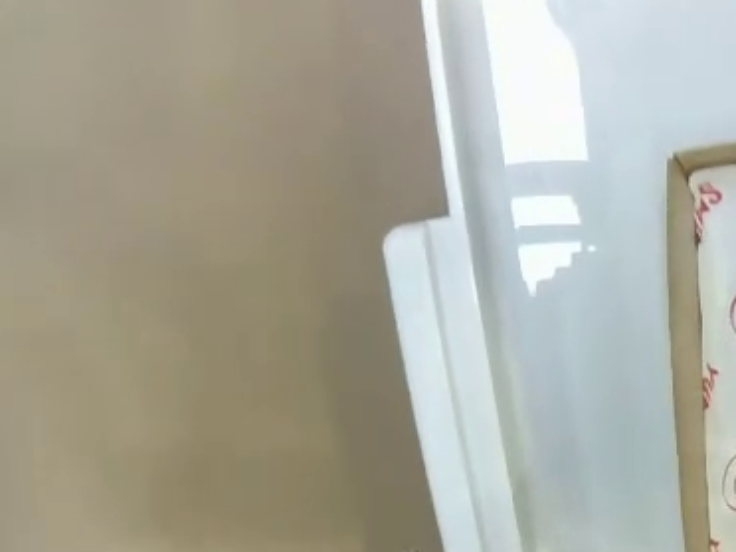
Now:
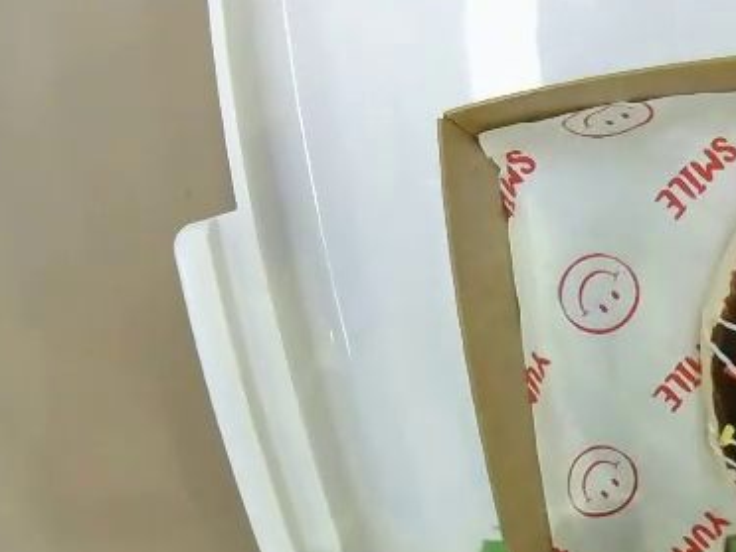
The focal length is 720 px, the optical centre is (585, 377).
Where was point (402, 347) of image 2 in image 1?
[588, 352]
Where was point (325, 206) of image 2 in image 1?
[525, 218]
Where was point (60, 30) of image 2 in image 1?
[228, 15]
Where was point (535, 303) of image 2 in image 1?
[712, 320]
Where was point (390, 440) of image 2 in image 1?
[567, 436]
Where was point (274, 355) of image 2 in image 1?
[474, 354]
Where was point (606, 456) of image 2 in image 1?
out of view
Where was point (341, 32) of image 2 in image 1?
[546, 55]
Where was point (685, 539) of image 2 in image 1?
out of view
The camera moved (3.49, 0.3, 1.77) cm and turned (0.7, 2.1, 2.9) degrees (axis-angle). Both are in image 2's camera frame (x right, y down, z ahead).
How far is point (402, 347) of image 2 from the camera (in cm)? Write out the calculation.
Match in image 1: (588, 352)
Lens distortion: small
Corrected for the turn = (588, 352) rotated by (-0.7, -2.1, -2.9) degrees = (561, 361)
Shift in x = 561 - 402 = 159 px
Pixels from centre = 561 - 585 = -24 px
Depth = (focal length × move right - pixels from centre × move ahead) / shift = (720 × 3.49 - (-24) × 1.77) / 159 = (2512.8 - (-42.48)) / 159 = 2555.28 / 159 = 16.1 cm
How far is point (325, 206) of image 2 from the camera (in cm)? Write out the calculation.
Match in image 1: (525, 218)
Lens distortion: too large to triangulate
Depth by eye ≈ 14.8 cm
